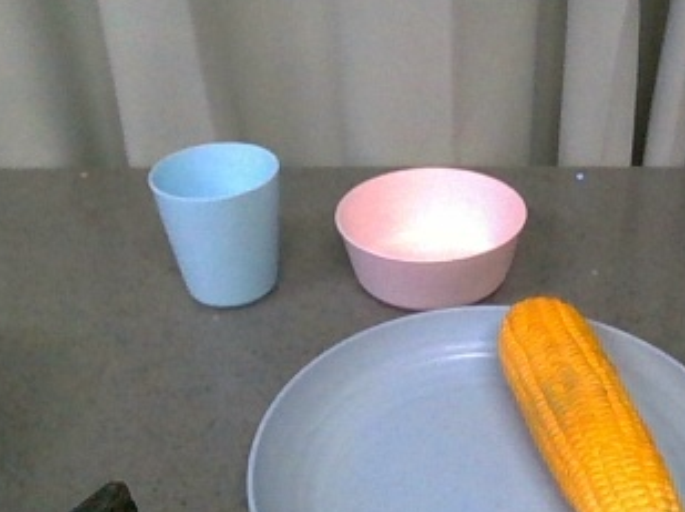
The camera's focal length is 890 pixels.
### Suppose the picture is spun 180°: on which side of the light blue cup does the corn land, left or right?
left

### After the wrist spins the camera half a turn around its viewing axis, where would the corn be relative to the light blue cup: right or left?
left

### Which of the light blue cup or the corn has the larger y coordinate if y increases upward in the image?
the light blue cup

